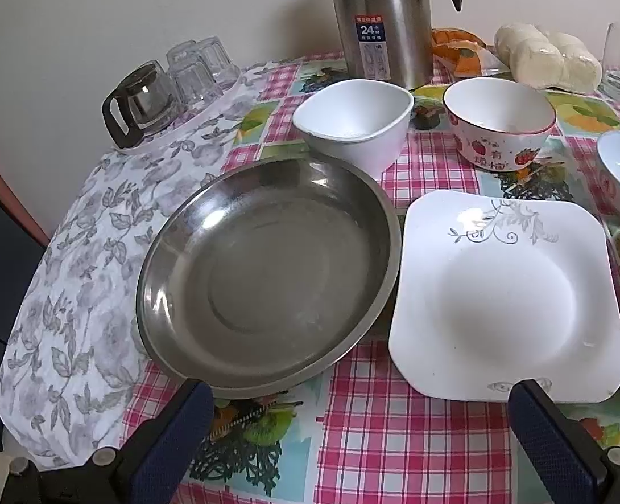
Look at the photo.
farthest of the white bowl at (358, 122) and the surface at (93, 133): The surface at (93, 133)
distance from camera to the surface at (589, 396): 0.146 meters
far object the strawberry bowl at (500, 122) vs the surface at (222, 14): The surface at (222, 14)
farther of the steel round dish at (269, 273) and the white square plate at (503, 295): The steel round dish
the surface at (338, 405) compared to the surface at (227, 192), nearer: The surface at (338, 405)
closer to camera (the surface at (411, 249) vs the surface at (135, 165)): The surface at (411, 249)
